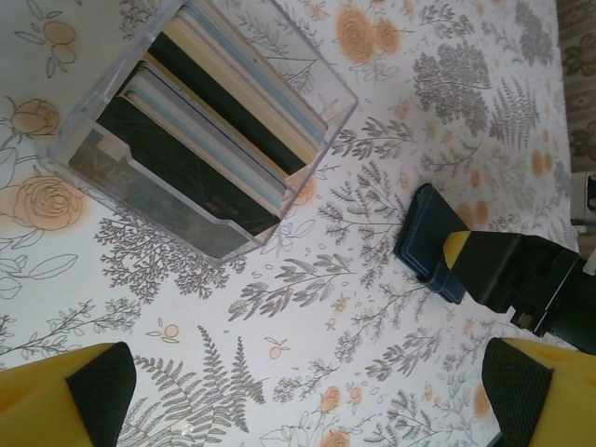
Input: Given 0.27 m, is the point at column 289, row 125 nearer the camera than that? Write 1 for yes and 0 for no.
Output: 1
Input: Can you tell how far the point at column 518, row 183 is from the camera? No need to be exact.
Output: Approximately 0.47 m.
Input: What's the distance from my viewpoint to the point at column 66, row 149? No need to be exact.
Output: Somewhere near 0.17 m.
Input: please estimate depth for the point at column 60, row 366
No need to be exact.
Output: Roughly 0.08 m from the viewpoint.
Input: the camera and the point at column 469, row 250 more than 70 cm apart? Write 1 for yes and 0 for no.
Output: 0
